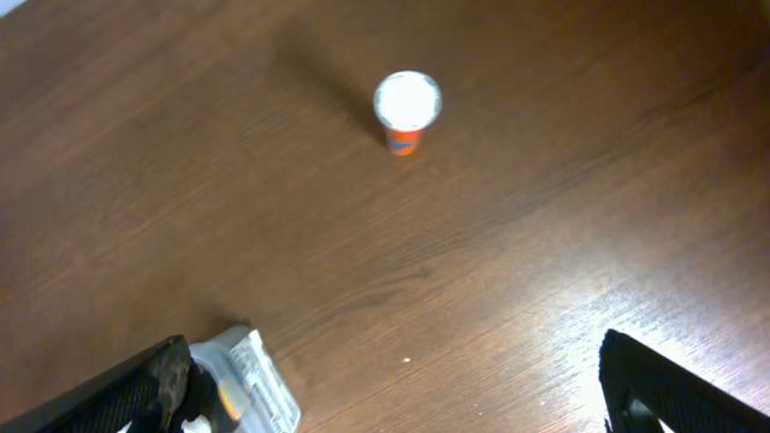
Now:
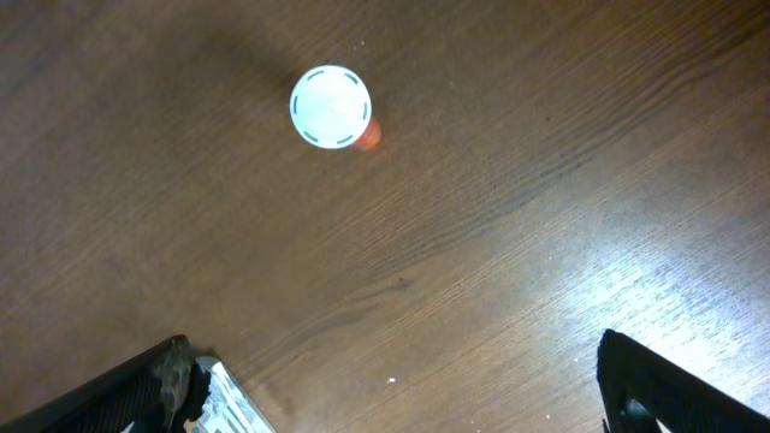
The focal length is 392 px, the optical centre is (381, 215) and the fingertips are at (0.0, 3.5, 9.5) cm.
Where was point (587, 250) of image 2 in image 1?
[580, 255]
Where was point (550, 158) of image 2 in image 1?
[553, 175]
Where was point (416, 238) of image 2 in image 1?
[439, 233]
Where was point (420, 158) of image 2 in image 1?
[447, 167]
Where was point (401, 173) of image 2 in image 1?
[430, 178]
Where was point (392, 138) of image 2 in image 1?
[426, 149]
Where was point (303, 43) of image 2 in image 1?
[359, 67]
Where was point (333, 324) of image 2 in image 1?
[360, 304]
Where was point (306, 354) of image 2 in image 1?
[332, 330]
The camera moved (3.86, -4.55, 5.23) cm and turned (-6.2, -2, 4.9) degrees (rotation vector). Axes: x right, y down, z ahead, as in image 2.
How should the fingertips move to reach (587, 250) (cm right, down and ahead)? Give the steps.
Same point in image 1: (580, 255)
Lens distortion: small
With the camera's turn undone = (580, 255) rotated by (6.2, 2, -4.9) degrees = (598, 195)
Shift in y = 195 − 250 = -55 px
Pixels from centre = 195 − 215 = -20 px
Depth = (focal length × move down − pixels from centre × move ahead) ÷ shift = (392 × (-4.55) − (-20) × 5.23) ÷ (-55) = (-1783.6 − (-104.6)) ÷ (-55) = -1679 ÷ (-55) = 30.5 cm
Right of the camera ≈ 16.2 cm
Down from the camera ≈ 2.8 cm
Offset = (right, down, depth) − fingertips = (16.2, 2.8, 30.5) − (0.0, 3.5, 9.5) = (16.2, -0.7, 21.0) cm
Is that point where the fingertips would close? no
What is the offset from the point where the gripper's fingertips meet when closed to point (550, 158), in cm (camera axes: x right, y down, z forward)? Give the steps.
Same point in image 1: (553, 175)
Lens distortion: small
With the camera's turn undone = (553, 175) rotated by (6.2, 2, -4.9) degrees = (567, 115)
Shift in y = 115 − 158 = -43 px
Pixels from centre = 115 − 215 = -100 px
Depth = (focal length × move down − pixels from centre × move ahead) ÷ shift = (392 × (-4.55) − (-100) × 5.23) ÷ (-43) = (-1783.6 − (-523)) ÷ (-43) = -1260.6 ÷ (-43) = 29.3 cm
Right of the camera = (x − centre x) × depth ÷ focal length = (550 − 381) × 29.3 ÷ 392 = 12.6 cm
Down from the camera = (y − centre y) × depth ÷ focal length = (158 − 215) × 29.3 ÷ 392 = -4.3 cm
Offset = (right, down, depth) − fingertips = (12.6, -4.3, 29.3) − (0.0, 3.5, 9.5) = (12.6, -7.8, 19.8) cm
Is that point where the fingertips would close? no
